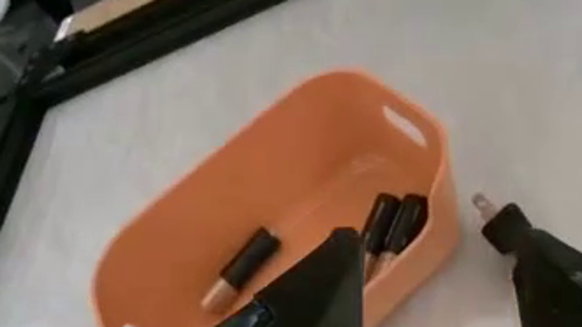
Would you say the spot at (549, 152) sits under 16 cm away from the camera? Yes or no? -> No
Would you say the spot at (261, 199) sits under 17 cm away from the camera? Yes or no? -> No
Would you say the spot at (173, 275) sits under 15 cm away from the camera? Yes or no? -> No
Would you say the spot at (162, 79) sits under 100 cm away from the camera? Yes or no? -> Yes
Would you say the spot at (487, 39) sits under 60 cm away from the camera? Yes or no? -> Yes
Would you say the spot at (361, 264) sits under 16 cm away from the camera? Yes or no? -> Yes
